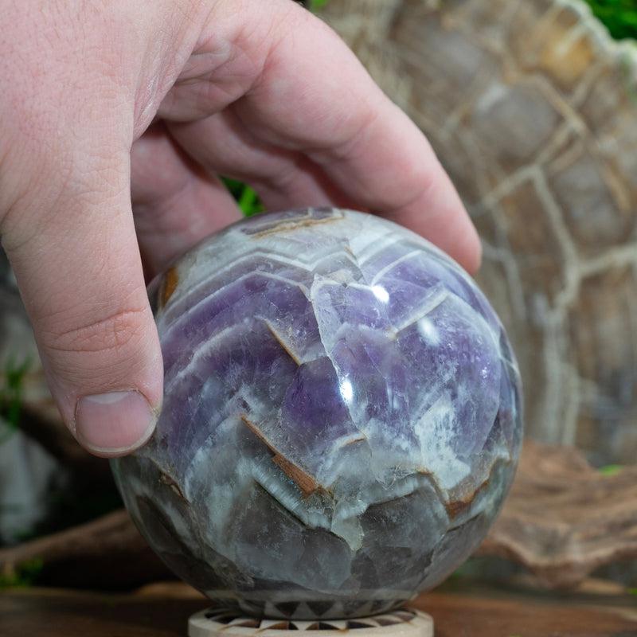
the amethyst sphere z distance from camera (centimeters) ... 27
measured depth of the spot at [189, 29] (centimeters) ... 28
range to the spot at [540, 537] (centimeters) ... 38
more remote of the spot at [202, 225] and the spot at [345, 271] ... spot at [202, 225]
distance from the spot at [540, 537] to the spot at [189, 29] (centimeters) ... 18
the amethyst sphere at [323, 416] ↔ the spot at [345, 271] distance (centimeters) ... 3
